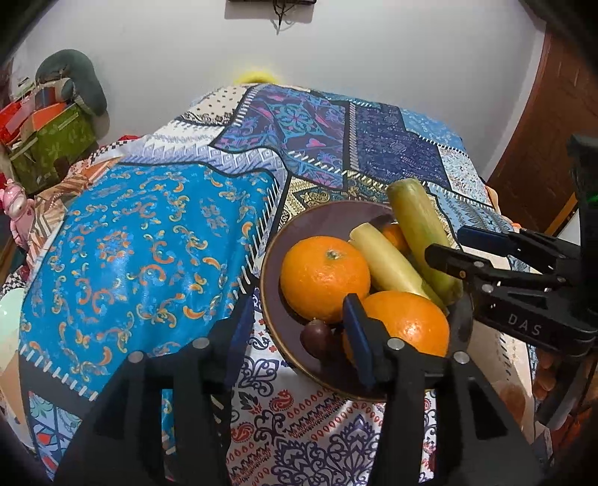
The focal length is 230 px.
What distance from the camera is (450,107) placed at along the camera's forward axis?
1.12 meters

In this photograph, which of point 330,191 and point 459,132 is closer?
point 330,191

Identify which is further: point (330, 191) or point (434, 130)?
point (434, 130)

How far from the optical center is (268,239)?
201mm

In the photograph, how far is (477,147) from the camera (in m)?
1.41

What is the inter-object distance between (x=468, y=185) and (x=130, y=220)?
0.54m

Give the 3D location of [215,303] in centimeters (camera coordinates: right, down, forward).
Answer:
(-6.0, 4.4, 15.1)

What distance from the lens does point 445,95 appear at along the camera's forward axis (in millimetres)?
1054

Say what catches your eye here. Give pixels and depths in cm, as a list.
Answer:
- brown plate [273, 258]: 18.0 cm
- pale yellow stalk [389, 265]: 16.7 cm
- patchwork-covered bed [142, 239]: 14.5 cm
- small dark red fruit [316, 338]: 13.6 cm

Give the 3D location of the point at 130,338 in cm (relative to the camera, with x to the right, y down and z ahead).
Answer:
(-11.4, 6.6, 11.4)

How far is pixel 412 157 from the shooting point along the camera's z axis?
1.224 feet

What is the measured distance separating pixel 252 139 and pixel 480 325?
34.4 centimetres

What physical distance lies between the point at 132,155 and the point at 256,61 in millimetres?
982

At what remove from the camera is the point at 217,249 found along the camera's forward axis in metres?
0.18

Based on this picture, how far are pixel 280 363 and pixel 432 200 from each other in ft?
1.05

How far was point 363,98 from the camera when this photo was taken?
3.557 feet

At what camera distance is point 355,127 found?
406 millimetres

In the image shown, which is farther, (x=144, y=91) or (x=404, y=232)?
(x=144, y=91)
